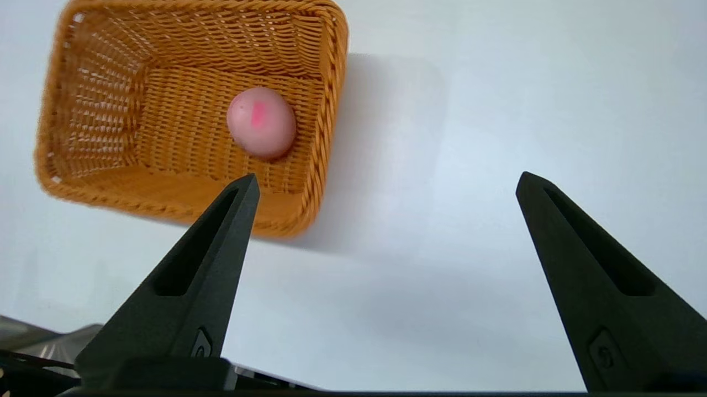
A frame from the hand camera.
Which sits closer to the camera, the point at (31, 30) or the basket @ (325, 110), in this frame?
The basket @ (325, 110) is closer.
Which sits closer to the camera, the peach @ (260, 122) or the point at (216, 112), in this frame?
The peach @ (260, 122) is closer.
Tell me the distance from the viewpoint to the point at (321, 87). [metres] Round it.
Roughly 0.37 metres from the viewpoint.
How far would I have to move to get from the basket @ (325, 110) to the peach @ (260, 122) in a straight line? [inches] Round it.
Approximately 3 inches.
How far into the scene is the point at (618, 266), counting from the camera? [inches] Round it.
Its depth is about 3 inches.
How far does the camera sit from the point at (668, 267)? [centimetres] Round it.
30 centimetres, roughly.
